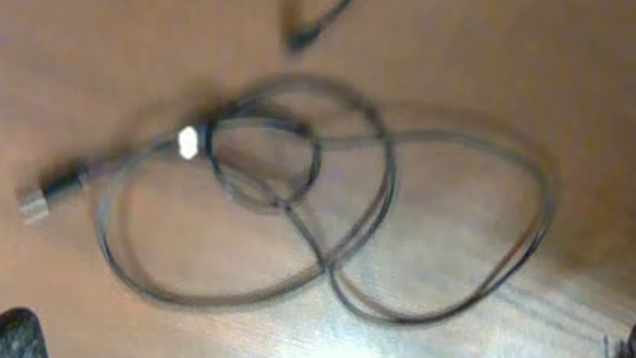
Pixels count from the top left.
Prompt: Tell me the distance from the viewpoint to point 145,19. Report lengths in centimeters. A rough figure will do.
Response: 29 cm

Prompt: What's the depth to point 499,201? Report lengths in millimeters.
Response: 351 mm

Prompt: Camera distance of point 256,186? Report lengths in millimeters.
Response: 324 mm

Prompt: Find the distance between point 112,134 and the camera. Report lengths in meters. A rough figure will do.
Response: 0.30 m

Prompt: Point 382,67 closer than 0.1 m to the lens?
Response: No

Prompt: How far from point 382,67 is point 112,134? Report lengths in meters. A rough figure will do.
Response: 0.14 m

